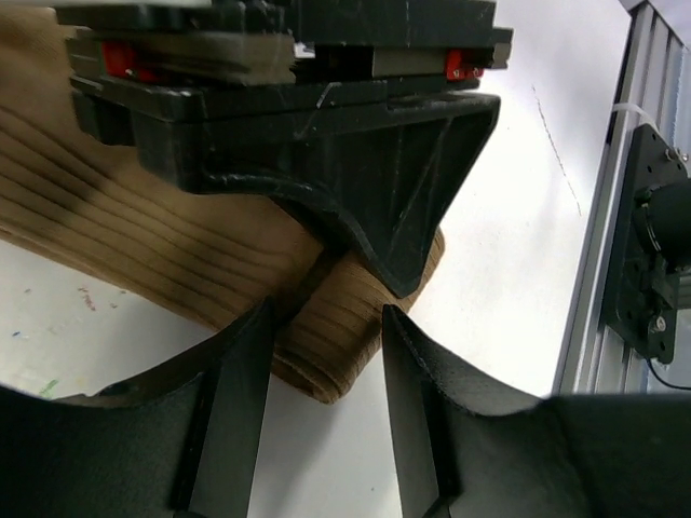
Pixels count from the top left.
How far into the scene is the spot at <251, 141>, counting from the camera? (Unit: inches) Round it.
3 inches.
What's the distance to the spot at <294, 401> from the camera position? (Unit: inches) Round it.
Somewhere near 7 inches.
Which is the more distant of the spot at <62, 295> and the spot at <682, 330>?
The spot at <682, 330> is the farther one.
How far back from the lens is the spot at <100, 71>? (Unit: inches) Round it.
About 3 inches from the camera.
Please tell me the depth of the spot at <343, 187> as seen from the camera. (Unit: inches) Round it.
Somewhere near 4 inches.
